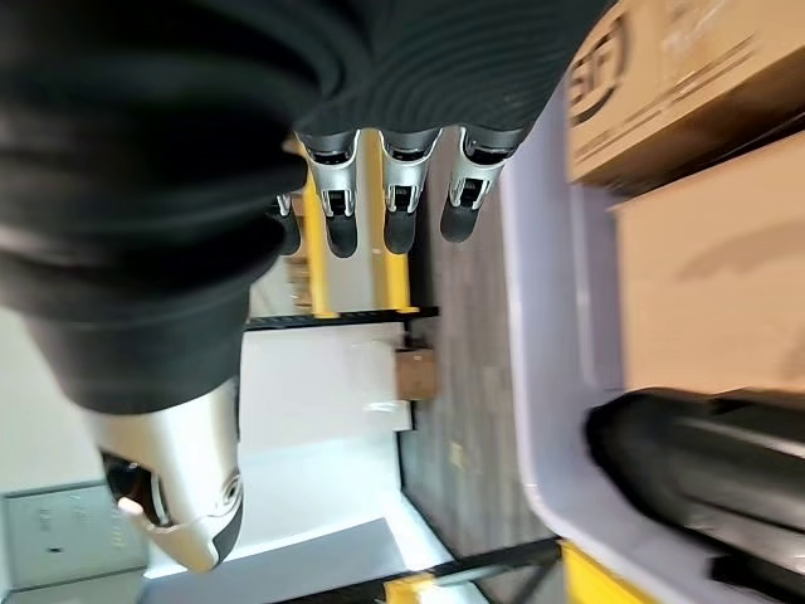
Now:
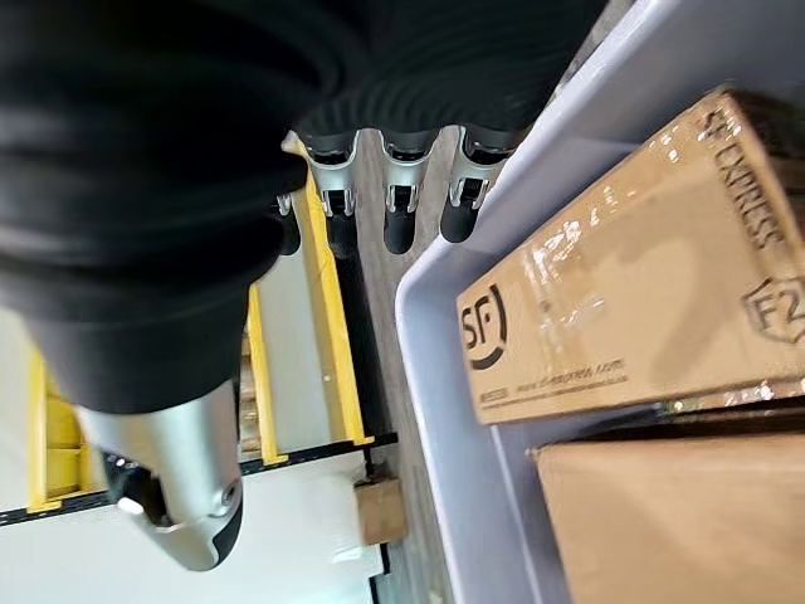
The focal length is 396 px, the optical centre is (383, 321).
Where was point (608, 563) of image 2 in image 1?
[676, 289]
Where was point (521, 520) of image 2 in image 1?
[587, 286]
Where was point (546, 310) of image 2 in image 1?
[676, 19]
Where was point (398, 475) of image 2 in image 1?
[434, 346]
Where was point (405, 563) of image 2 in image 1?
[431, 421]
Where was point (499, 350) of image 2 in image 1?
[611, 89]
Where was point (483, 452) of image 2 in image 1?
[563, 222]
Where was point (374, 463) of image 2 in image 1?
[412, 336]
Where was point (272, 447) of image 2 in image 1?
[321, 305]
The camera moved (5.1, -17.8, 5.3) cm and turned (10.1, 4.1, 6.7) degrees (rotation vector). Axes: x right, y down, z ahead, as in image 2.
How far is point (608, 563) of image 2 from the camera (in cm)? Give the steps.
In image 1: (676, 289)
Lens distortion: small
Without the rotation = (676, 289) rotated by (-10.1, -4.1, -6.7) degrees = (631, 328)
Shift in y = 328 − 563 = -235 px
Pixels from centre = 328 − 321 = 7 px
Depth = (focal length × move down − pixels from centre × move ahead) ÷ shift = (396 × (-17.8) − 7 × 5.3) ÷ (-235) = (-7048.8 − 37.1) ÷ (-235) = -7085.9 ÷ (-235) = 30.2 cm
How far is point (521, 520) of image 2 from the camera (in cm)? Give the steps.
In image 1: (587, 286)
Lens distortion: small
Without the rotation = (587, 286) rotated by (-10.1, -4.1, -6.7) degrees = (550, 335)
Shift in y = 335 − 520 = -185 px
Pixels from centre = 335 − 321 = 14 px
Depth = (focal length × move down − pixels from centre × move ahead) ÷ shift = (396 × (-17.8) − 14 × 5.3) ÷ (-185) = (-7048.8 − 74.2) ÷ (-185) = -7123 ÷ (-185) = 38.5 cm
